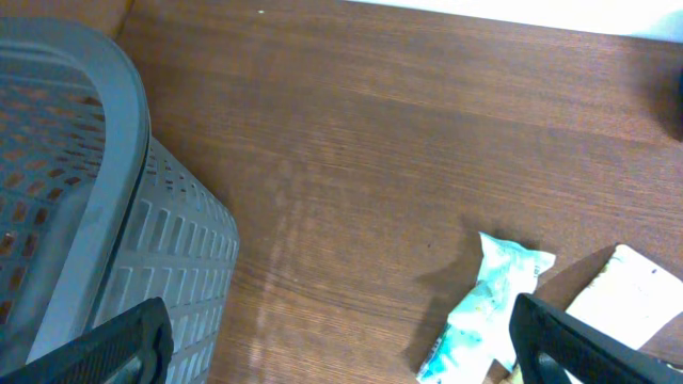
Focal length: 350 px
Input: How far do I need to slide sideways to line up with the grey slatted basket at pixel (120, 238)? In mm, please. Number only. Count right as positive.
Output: -99
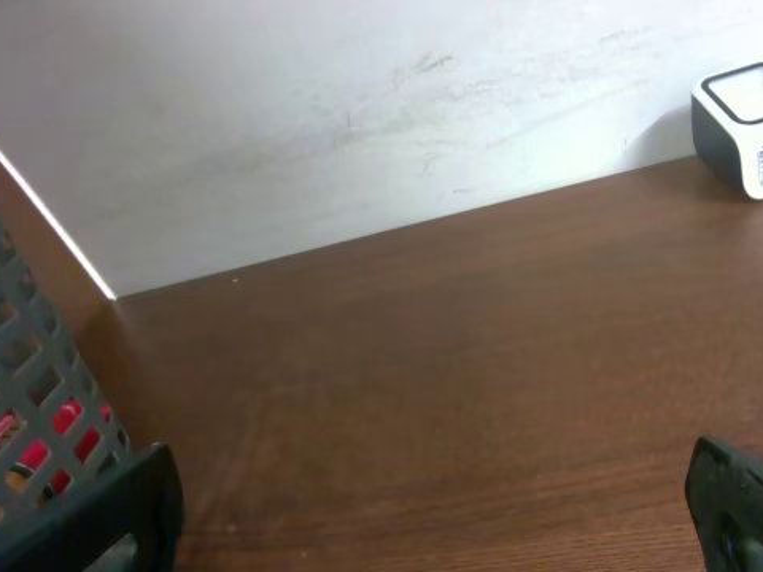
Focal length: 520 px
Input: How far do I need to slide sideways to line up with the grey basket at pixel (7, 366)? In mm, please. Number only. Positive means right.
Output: -220
